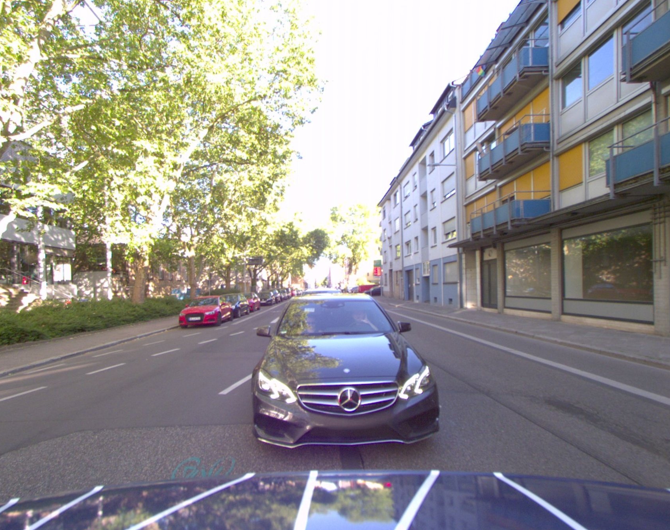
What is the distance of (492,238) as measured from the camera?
54.6 ft

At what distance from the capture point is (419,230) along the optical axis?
31.2 m

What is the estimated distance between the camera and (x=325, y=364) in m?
3.51

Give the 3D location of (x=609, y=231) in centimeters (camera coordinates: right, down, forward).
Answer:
(816, -94, 1132)

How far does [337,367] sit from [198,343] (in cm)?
935

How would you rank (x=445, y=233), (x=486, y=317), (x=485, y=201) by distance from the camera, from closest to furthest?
(x=486, y=317) → (x=485, y=201) → (x=445, y=233)

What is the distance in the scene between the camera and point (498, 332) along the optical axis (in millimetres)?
12944

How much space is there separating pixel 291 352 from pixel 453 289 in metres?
21.0

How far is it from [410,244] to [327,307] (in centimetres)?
3090

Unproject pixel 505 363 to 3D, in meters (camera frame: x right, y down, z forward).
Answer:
(3.71, 2.17, 7.95)

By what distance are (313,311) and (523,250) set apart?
15382mm

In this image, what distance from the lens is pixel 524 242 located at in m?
15.7

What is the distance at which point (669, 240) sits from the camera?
9.42m

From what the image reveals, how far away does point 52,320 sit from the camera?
11.9 meters

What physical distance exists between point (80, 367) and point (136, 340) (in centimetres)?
449

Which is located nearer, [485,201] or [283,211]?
[485,201]

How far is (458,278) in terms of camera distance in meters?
21.7

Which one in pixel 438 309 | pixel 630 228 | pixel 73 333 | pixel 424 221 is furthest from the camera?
pixel 424 221

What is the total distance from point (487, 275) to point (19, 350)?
19.4 meters

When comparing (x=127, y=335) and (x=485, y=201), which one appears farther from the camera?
(x=485, y=201)

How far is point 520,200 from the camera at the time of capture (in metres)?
16.0

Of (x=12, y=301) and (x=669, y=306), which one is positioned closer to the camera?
(x=669, y=306)

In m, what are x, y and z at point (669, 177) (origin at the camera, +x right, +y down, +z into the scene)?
(6.85, -1.76, 7.97)
